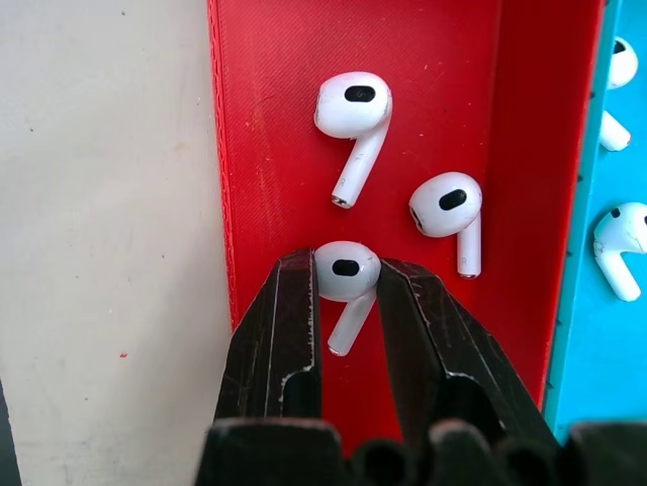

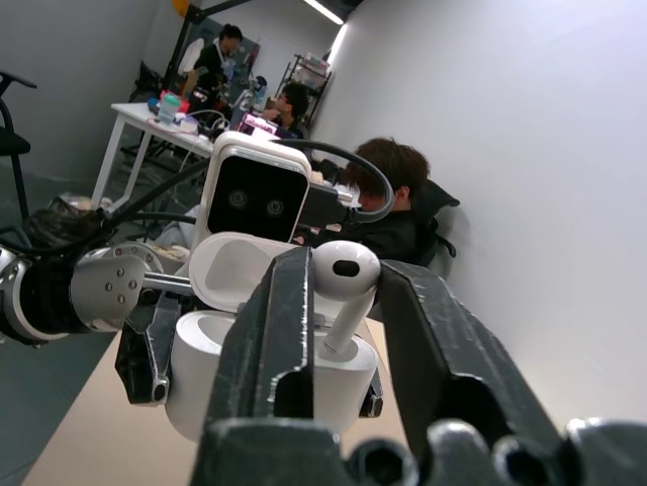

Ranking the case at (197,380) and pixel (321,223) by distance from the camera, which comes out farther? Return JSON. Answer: {"estimate": "pixel (321,223)"}
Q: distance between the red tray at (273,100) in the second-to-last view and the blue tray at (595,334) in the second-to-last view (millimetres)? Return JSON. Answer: {"estimate_mm": 123}
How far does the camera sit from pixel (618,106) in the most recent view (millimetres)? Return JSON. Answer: {"estimate_mm": 878}
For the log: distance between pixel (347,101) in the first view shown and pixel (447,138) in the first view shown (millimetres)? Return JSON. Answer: {"estimate_mm": 32}
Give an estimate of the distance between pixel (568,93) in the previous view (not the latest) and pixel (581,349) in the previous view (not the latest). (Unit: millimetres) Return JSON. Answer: {"estimate_mm": 87}
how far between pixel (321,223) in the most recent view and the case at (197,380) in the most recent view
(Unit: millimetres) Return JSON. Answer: {"estimate_mm": 110}
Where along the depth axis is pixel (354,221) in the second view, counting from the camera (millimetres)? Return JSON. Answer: {"estimate_mm": 209}
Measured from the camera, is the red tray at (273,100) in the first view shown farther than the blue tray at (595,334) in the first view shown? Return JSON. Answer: {"estimate": false}
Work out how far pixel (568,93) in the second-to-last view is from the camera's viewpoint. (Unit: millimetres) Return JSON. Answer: {"estimate_mm": 81}
